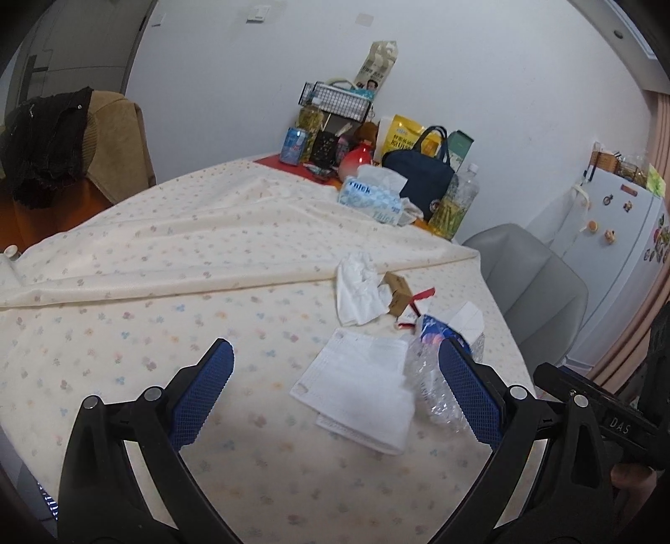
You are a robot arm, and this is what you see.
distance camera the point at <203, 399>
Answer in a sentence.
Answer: Measured from the camera, the point at <203, 399> is 3.0 in away.
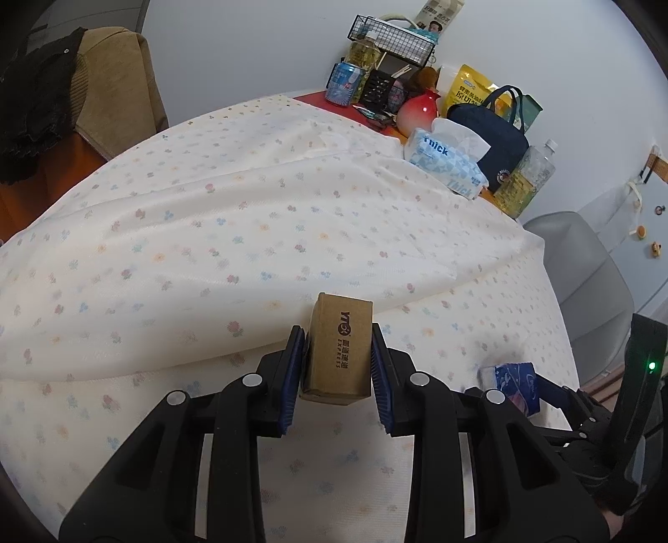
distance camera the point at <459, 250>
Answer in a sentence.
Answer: Measured from the camera, the point at <459, 250> is 10.6 in away.
